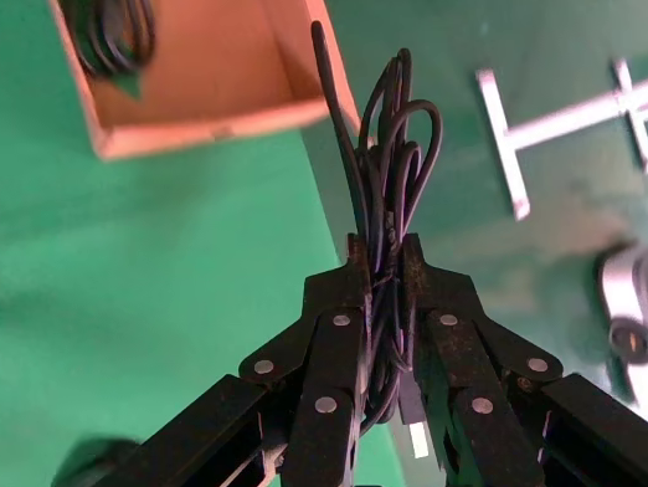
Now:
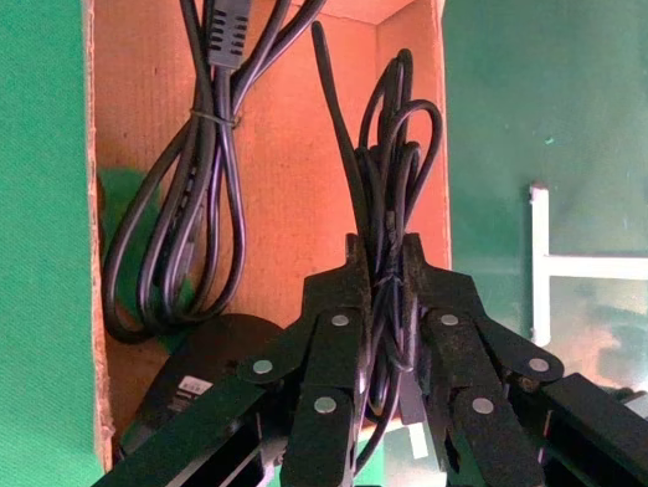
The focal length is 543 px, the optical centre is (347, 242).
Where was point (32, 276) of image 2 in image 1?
[24, 46]
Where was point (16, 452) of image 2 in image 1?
[43, 153]
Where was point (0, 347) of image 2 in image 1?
[15, 89]
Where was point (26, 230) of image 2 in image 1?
[12, 18]
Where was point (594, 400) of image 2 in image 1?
on the gripper
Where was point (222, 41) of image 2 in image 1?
out of view
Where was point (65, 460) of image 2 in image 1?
[75, 160]
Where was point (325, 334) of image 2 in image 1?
on the gripper
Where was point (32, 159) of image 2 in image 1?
out of view
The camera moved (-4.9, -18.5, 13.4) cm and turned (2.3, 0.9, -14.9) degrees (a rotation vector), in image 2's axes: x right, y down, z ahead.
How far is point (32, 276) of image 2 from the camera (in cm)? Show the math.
Same point in image 1: (24, 46)
Lens distortion: small
Without the rotation = (24, 46) rotated by (-2.3, -0.9, 14.9) degrees = (76, -8)
Disparity in y = -8 - 276 = -284 px
Pixels from centre = -8 - 242 = -250 px
Depth = (focal length × move down - pixels from centre × move ahead) / disparity = (543 × (-18.5) - (-250) × 13.4) / (-284) = (-10045.5 - (-3350)) / (-284) = -6695.5 / (-284) = 23.6 cm
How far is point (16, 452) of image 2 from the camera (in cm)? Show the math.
Same point in image 1: (43, 153)
Lens distortion: small
Without the rotation = (43, 153) rotated by (-2.3, -0.9, 14.9) degrees = (65, 98)
Disparity in y = 98 - 452 = -354 px
Pixels from centre = 98 - 242 = -144 px
Depth = (focal length × move down - pixels from centre × move ahead) / disparity = (543 × (-18.5) - (-144) × 13.4) / (-354) = (-10045.5 - (-1929.6)) / (-354) = -8115.9 / (-354) = 22.9 cm
